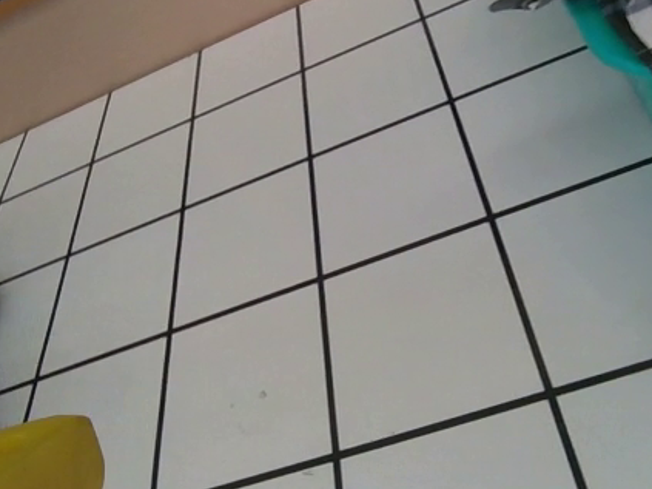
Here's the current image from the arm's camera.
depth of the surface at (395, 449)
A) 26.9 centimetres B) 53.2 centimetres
A)
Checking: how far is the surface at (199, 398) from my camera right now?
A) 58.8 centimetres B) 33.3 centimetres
B)
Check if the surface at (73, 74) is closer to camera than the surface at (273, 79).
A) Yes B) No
B)
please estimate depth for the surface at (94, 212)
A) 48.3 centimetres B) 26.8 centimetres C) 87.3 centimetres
A)
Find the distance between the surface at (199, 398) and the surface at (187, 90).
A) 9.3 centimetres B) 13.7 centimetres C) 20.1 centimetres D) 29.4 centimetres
D)
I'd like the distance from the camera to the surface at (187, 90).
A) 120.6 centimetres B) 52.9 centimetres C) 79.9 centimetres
B)
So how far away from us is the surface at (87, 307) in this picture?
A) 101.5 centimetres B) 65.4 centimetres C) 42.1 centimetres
C)
